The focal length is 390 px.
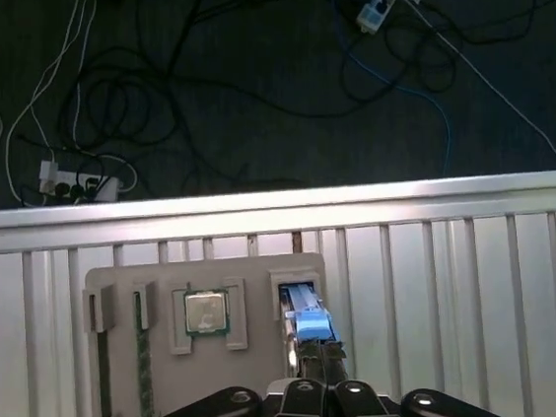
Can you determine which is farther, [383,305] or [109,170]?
[109,170]

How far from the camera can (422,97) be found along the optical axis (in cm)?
119.0

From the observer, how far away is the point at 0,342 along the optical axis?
0.341 metres

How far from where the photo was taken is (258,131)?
1174mm

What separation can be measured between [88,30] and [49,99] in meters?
0.241

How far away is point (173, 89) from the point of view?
1.176m

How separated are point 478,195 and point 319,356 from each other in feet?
0.885

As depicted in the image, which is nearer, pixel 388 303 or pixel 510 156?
pixel 388 303

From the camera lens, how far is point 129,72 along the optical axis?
3.869 ft

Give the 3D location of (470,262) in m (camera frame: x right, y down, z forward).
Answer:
(0.176, 0.049, 0.351)

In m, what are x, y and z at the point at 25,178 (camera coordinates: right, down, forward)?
(-0.761, -0.089, 1.176)

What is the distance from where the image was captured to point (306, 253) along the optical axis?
0.343 meters

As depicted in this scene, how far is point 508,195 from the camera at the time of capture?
35.3 centimetres

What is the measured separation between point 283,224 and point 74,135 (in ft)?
3.481

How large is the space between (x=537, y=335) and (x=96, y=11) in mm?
1359

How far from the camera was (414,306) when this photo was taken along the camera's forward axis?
0.349 meters

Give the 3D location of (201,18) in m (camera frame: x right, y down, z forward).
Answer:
(-0.233, -0.580, 1.181)

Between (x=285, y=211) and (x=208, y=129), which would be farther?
(x=208, y=129)

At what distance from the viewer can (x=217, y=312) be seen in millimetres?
326

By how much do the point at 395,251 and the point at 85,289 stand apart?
0.868ft

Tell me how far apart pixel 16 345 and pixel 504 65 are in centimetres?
139.2
